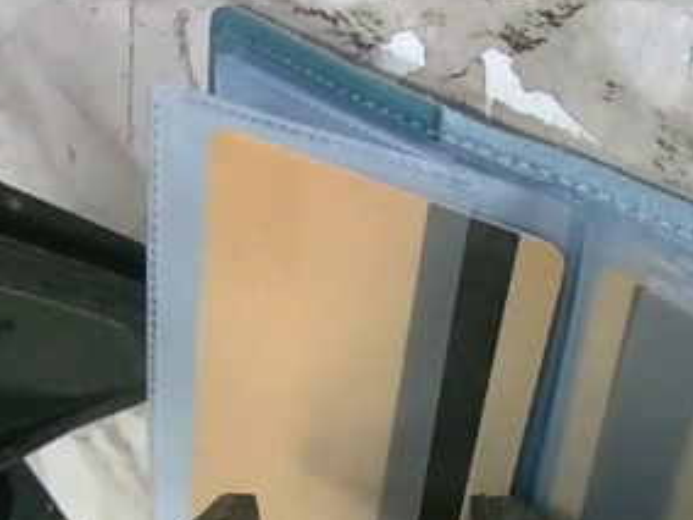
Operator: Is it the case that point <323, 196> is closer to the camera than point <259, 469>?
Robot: yes
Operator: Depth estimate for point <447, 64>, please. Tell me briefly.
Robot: The distance between the lens and point <447, 64> is 0.146 meters.
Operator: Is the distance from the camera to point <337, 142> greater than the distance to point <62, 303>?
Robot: no
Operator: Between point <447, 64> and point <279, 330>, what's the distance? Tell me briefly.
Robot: The estimated distance from point <279, 330> to point <447, 64> is 0.045 meters.
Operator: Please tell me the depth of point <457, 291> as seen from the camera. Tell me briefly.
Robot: Measured from the camera, point <457, 291> is 0.137 meters away.
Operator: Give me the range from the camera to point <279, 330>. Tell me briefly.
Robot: Looking through the camera, point <279, 330> is about 0.156 meters away.
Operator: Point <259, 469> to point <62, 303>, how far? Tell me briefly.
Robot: The distance of point <259, 469> from point <62, 303> is about 0.041 meters.
